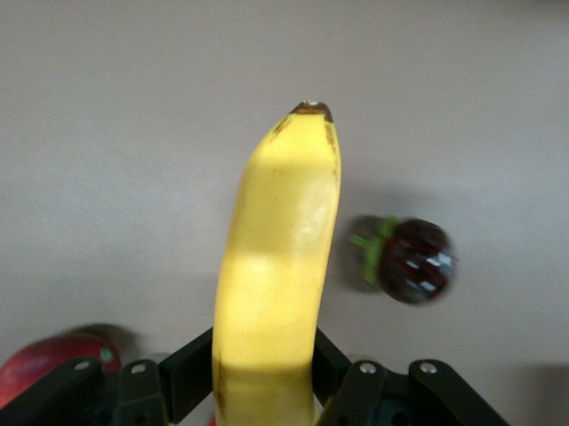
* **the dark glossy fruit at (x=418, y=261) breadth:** 5 cm.
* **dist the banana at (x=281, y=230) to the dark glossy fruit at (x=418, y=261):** 16 cm.
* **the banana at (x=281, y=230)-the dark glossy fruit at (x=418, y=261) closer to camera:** The banana.
